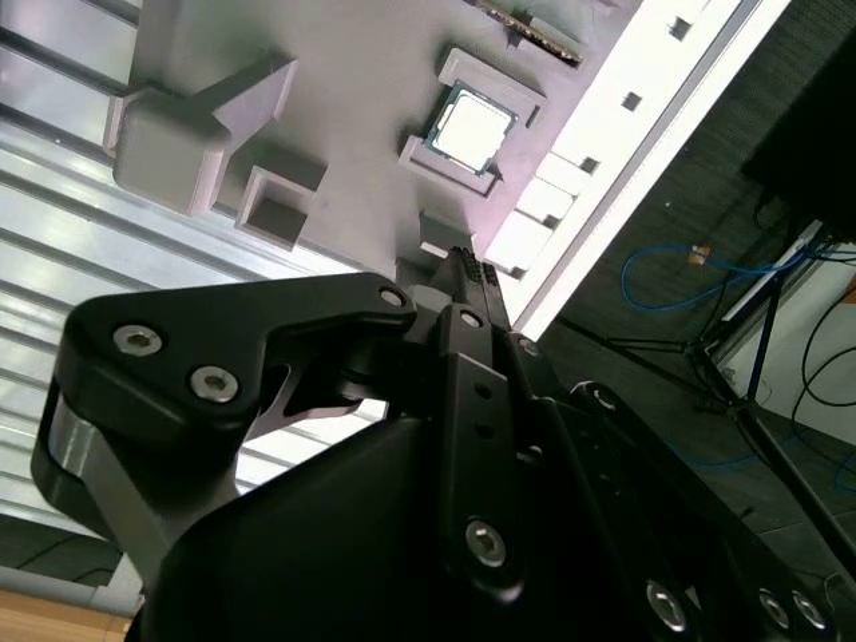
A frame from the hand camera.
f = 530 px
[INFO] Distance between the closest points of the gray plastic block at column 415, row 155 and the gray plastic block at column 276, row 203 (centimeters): 4
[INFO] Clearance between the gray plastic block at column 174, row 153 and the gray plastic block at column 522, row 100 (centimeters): 7
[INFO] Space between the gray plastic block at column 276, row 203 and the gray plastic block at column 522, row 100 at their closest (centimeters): 8
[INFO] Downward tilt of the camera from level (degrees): 56
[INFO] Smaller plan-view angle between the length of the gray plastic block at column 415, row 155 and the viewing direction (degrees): 65
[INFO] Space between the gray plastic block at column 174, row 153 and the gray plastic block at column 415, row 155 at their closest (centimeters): 6
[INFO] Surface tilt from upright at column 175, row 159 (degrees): 89
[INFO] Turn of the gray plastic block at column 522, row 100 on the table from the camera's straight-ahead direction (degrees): 64
